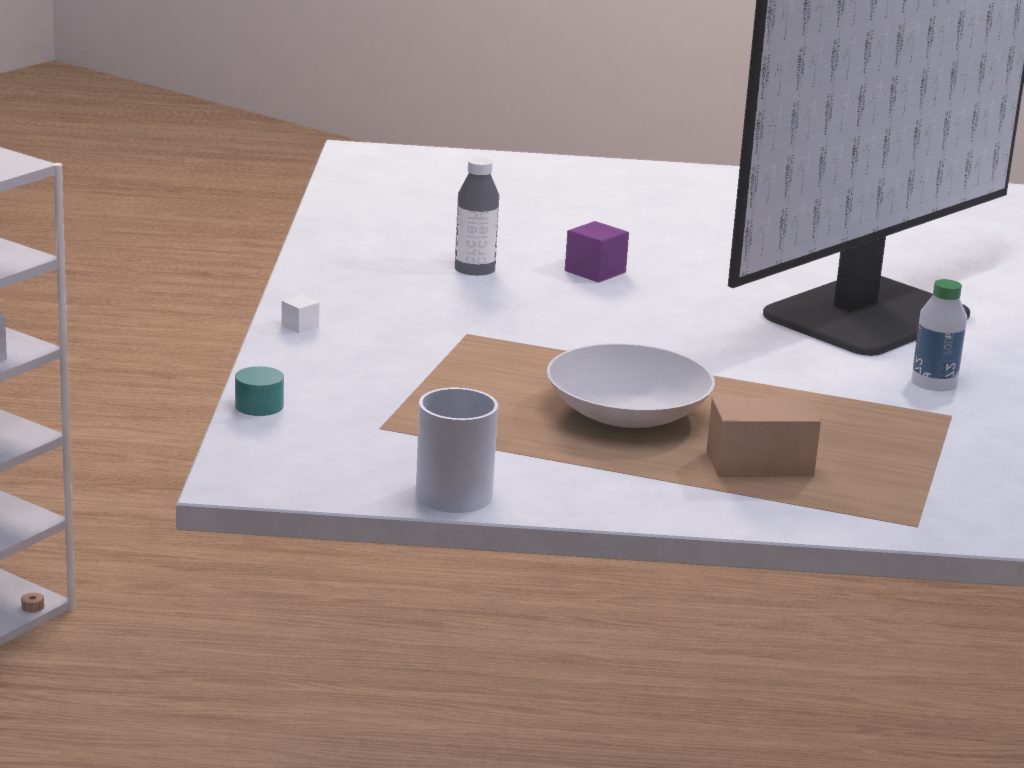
(1) Determine whether the monitor at (869, 147) or the mug at (456, 450) is closer to the camera.
A) the mug
B) the monitor
Solution: A
(2) Guess how far point (553, 3) is from the lens.
A) 74.0 feet
B) 17.2 feet
C) 35.6 feet
Solution: B
(3) Please compute the straight-line distance between the box at (763, 437) and the cylinder at (259, 391).
A) 1.7 feet
B) 0.3 feet
C) 0.9 feet
D) 0.5 feet
Solution: A
(4) What is the distance between the camera and the cylinder at (259, 391)?
A) 7.2 feet
B) 13.0 feet
C) 4.0 feet
Solution: A
(5) Work out how far the box at (763, 437) is from the camera's viewpoint.
A) 24.3 feet
B) 10.6 feet
C) 7.0 feet
D) 16.0 feet
Solution: C
(6) Point (265, 384) closer than point (979, 182)?
A) No
B) Yes
Solution: B
(7) Between the monitor at (869, 147) and point (265, 384), how far is it?
A) 2.5 feet
B) 4.1 feet
C) 1.5 feet
Solution: A
